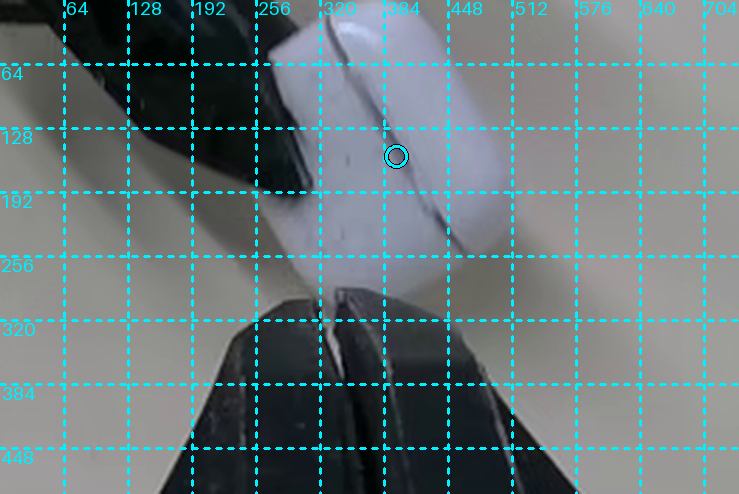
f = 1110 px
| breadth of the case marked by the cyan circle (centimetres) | 4.2 |
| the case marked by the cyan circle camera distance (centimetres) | 19.3 |
